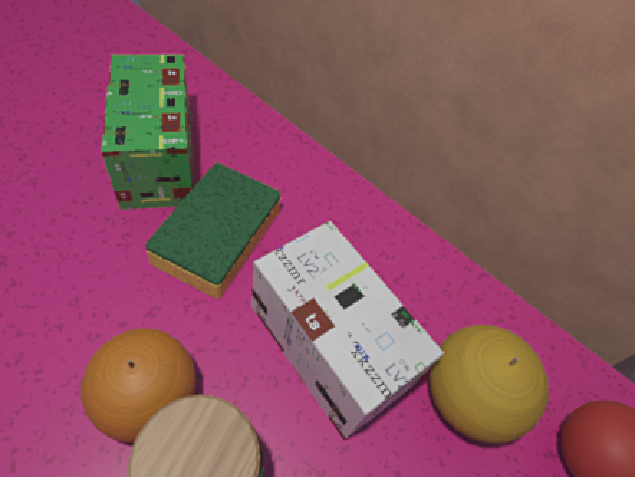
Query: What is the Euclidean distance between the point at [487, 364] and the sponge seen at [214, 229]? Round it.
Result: 23 centimeters
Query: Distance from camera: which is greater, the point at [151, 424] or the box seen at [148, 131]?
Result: The box seen at [148, 131]
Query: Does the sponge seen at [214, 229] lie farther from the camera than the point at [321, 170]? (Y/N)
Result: N
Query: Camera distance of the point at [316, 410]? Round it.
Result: 37 centimeters
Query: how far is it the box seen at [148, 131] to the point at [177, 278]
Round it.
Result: 12 centimeters
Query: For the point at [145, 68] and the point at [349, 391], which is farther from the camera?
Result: The point at [145, 68]
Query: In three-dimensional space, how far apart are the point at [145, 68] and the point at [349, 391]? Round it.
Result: 33 centimeters
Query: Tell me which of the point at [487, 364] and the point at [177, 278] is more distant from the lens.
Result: The point at [177, 278]
